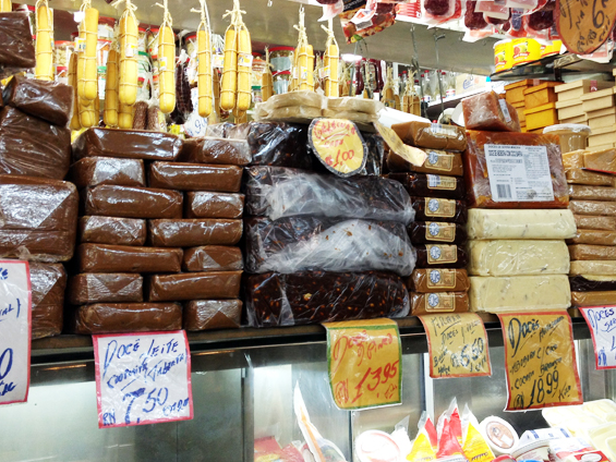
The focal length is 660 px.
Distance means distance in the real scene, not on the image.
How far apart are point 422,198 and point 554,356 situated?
1.98 feet

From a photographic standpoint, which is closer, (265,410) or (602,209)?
(265,410)

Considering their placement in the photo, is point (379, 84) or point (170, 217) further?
point (379, 84)

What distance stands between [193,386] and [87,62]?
5.02 feet

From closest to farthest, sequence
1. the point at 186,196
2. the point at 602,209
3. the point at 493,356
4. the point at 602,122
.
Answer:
the point at 186,196
the point at 602,209
the point at 493,356
the point at 602,122

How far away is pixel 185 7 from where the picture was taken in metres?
3.25

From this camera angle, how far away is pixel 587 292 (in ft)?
6.51

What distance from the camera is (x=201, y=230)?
1497mm

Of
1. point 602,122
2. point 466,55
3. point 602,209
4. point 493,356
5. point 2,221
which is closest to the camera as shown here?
point 2,221

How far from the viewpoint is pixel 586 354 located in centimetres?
277

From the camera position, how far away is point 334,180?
169cm

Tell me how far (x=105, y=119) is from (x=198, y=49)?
0.49m

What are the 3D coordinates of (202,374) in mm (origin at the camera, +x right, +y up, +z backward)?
(-256, -347, -1614)

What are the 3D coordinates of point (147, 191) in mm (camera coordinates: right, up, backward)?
(-350, 87, -1458)

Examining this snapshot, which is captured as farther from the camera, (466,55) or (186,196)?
(466,55)

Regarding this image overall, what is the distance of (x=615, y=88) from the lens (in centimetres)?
322

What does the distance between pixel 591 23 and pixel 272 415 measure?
4.76 ft

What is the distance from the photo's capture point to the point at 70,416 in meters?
1.57

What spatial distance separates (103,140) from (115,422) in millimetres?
591

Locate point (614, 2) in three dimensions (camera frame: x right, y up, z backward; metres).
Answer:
(0.85, 0.64, -1.80)

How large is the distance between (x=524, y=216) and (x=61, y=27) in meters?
2.73

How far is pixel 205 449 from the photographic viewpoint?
5.37 ft

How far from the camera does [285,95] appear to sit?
168cm
